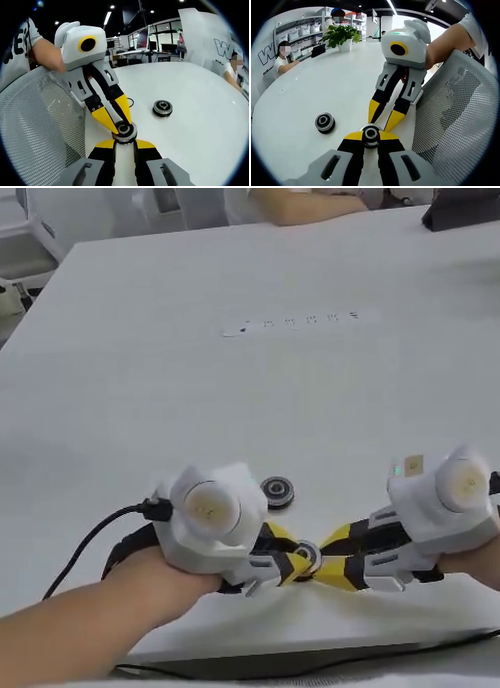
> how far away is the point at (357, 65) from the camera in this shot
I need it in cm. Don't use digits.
thirty-eight centimetres
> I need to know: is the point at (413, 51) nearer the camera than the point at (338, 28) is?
yes
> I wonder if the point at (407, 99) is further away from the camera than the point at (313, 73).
no
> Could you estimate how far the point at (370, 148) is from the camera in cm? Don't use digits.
twelve centimetres
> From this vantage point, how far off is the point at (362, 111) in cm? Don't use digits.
eighteen centimetres
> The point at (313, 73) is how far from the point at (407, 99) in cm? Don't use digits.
forty-five centimetres
